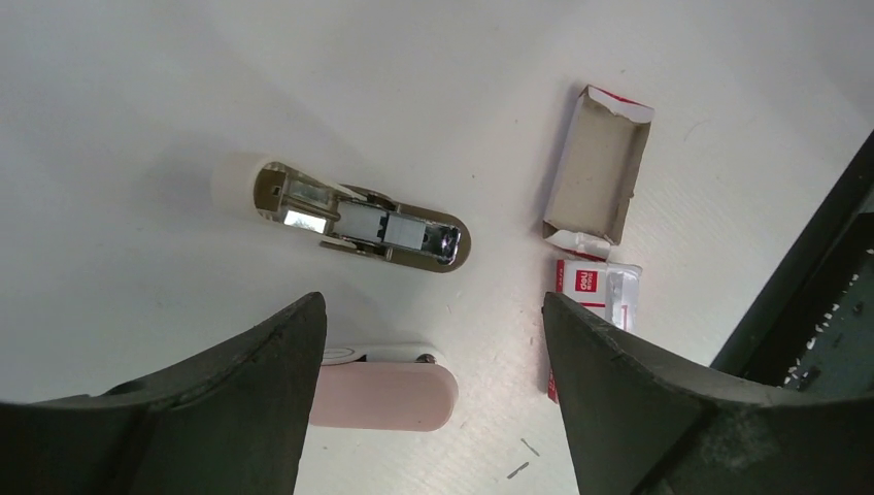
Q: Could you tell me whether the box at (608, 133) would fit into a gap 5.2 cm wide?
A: yes
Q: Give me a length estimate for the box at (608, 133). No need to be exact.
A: I'd guess 8 cm.
